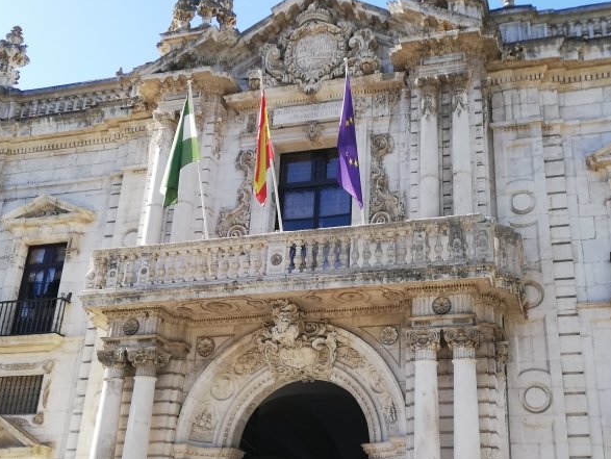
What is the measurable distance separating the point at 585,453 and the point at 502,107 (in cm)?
693

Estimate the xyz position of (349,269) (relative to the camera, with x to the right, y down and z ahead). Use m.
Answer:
(0.74, 0.66, 13.62)

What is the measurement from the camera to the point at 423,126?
15765 mm

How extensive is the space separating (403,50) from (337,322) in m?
5.64

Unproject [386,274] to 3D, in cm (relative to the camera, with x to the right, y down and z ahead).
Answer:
(133, 73, 1326)

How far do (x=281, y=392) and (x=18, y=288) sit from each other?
634 centimetres

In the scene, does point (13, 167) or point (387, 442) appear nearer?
point (387, 442)

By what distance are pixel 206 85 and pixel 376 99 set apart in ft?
11.9

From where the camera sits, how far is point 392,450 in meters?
13.6

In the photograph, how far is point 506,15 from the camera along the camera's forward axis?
16.9m

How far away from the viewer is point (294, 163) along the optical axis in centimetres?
1745

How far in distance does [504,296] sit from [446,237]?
137cm

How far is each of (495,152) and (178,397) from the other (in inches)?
299

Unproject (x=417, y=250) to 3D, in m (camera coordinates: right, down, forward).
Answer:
(1.87, 0.35, 13.45)

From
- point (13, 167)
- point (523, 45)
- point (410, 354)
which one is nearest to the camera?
point (410, 354)

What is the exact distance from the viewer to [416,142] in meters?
16.0

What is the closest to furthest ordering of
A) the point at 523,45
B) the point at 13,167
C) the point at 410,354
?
the point at 410,354 → the point at 523,45 → the point at 13,167

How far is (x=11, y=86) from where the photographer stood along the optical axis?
69.3ft

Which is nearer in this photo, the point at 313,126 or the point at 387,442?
the point at 387,442

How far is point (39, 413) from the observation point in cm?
1665

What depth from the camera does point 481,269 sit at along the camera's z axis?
503 inches

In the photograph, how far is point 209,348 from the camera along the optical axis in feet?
50.5

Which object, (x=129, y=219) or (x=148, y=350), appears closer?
(x=148, y=350)
